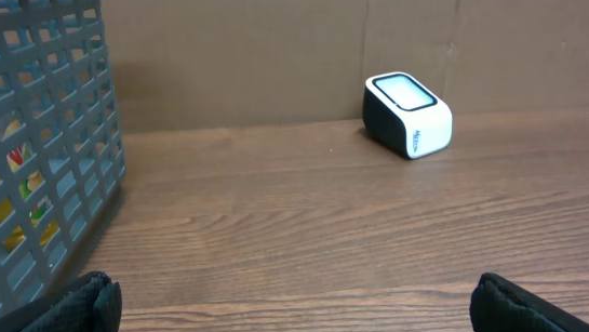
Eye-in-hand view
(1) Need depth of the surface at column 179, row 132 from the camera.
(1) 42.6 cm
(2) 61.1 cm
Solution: (2) 61.1 cm
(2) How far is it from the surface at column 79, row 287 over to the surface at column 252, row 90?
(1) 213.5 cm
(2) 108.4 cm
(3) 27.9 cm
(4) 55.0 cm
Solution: (4) 55.0 cm
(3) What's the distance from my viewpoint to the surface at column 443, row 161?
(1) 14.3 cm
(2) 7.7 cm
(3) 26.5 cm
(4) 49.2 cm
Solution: (4) 49.2 cm
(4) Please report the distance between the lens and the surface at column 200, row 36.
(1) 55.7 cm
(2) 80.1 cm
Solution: (1) 55.7 cm
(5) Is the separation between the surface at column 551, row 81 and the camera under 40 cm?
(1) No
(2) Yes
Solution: (1) No
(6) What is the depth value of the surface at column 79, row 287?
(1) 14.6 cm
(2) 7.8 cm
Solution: (2) 7.8 cm
